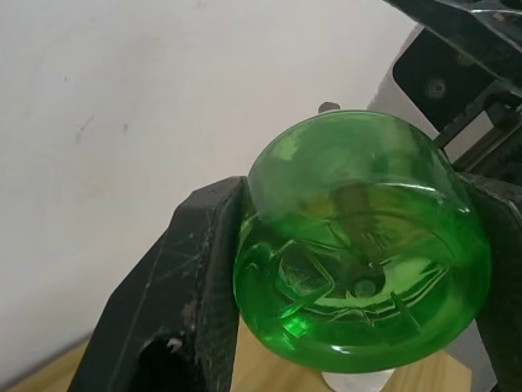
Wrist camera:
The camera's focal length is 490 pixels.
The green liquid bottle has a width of 4.1 centimetres.
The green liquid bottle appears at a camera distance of 7.8 centimetres.
